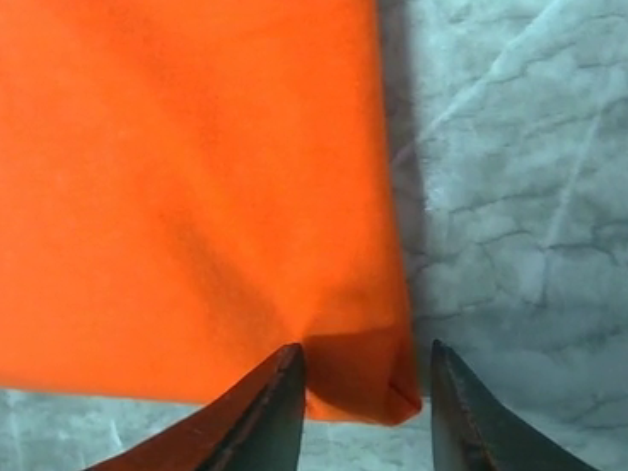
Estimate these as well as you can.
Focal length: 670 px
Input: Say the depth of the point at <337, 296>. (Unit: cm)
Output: About 14.3 cm.
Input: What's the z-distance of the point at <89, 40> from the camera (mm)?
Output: About 151 mm.
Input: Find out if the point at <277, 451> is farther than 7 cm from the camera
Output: Yes.
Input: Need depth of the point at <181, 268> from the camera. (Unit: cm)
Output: About 16.1 cm.
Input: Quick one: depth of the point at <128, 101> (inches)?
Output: About 6.0 in.
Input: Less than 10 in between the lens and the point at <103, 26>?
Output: Yes.
